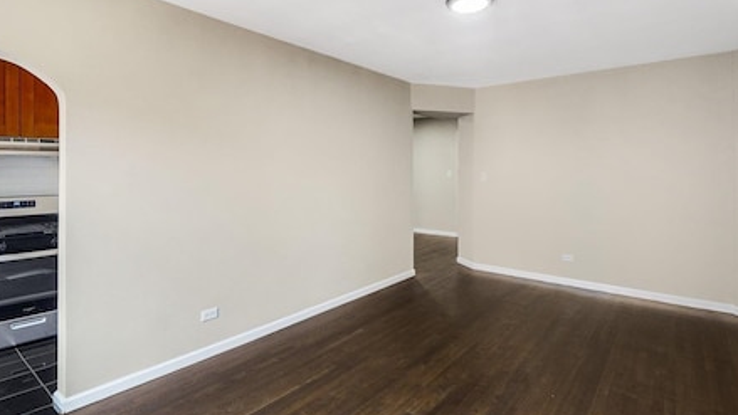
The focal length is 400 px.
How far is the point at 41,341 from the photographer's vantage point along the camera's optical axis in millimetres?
3411

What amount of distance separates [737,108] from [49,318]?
653 centimetres

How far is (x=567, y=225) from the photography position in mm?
4921

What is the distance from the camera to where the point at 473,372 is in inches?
112

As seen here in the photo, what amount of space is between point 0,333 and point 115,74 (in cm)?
226

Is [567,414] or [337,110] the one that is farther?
[337,110]

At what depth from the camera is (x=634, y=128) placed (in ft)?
14.4

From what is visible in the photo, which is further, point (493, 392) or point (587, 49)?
point (587, 49)

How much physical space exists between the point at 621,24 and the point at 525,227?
109 inches

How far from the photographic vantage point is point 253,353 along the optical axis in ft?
10.6

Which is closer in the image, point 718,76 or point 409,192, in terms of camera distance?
point 718,76

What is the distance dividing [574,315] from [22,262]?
4.84m

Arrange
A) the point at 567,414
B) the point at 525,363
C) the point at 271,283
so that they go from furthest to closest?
the point at 271,283
the point at 525,363
the point at 567,414

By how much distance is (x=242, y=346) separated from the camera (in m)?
3.34

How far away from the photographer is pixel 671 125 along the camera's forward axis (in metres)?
4.16

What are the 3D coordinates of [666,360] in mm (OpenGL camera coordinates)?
(2249, -1149, -2962)

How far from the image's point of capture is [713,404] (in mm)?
2378

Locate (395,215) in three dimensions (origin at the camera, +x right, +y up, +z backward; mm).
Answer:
(357, -101, -5121)

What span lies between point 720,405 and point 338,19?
362cm

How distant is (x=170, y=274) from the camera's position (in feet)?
9.56

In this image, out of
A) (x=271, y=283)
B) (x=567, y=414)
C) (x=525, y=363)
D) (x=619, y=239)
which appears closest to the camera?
(x=567, y=414)

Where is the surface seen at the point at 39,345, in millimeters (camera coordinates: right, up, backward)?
(-2657, -1111, -3354)

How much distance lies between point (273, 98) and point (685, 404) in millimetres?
3704
